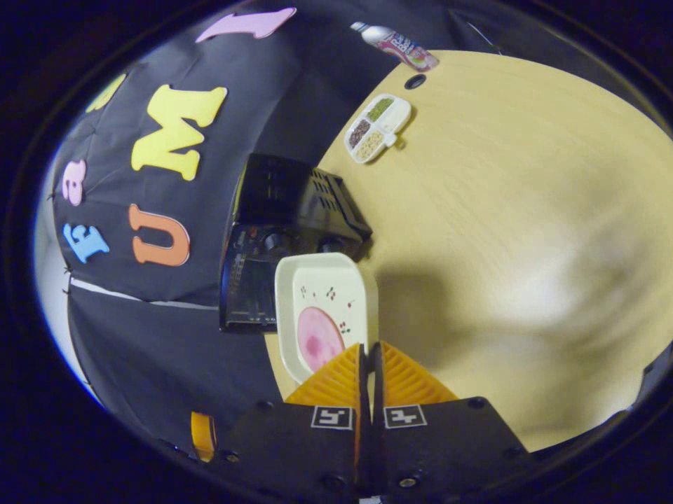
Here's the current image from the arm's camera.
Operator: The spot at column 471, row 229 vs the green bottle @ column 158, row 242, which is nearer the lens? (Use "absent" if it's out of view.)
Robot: absent
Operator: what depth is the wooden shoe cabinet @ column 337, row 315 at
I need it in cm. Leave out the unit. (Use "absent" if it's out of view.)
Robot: absent
Operator: Where in the image do you see a divided snack tray, and how far from the camera (in cm)? (Use "absent" if it's out of view.)
Robot: column 378, row 127, 32.1 cm
Operator: Where in the image do you see the oven, and how far from the camera (in cm)? (Use "absent" if it's out of view.)
Robot: column 280, row 210, 26.0 cm
